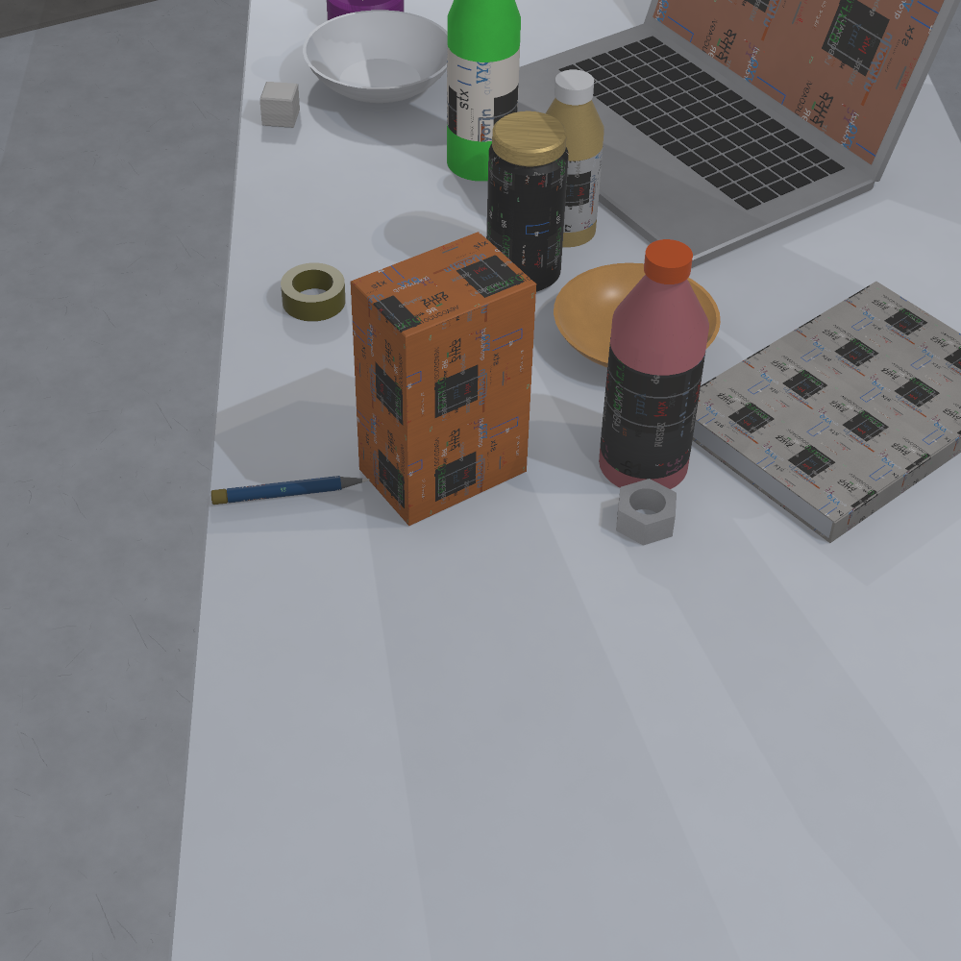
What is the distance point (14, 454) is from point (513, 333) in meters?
1.307

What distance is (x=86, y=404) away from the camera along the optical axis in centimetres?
226.6

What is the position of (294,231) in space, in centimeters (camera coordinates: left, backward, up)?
(15.3, -135.5, 20.6)

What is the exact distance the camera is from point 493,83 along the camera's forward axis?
1344 millimetres

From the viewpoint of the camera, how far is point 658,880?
92.7cm

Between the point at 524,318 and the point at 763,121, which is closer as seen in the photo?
the point at 524,318

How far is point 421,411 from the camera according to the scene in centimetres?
105.2

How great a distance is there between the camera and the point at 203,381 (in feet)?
7.555

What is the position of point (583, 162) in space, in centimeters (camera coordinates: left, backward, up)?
(-8.1, -129.0, 25.0)

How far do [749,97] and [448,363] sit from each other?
591mm

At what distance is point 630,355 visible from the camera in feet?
3.494

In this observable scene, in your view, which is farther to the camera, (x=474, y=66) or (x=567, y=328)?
(x=474, y=66)

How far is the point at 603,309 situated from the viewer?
4.199 feet

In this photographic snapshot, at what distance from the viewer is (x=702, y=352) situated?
1.073 meters

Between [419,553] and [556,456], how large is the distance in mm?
134

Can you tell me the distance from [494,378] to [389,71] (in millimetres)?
558

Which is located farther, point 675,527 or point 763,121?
point 763,121
